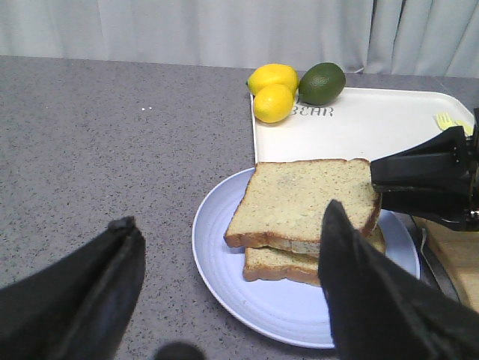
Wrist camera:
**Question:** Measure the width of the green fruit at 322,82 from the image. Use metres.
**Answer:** About 0.08 metres

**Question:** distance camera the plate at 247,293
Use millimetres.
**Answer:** About 348 millimetres

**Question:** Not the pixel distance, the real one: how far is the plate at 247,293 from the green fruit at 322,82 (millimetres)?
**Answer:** About 385 millimetres

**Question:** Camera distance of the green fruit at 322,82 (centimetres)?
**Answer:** About 60 centimetres

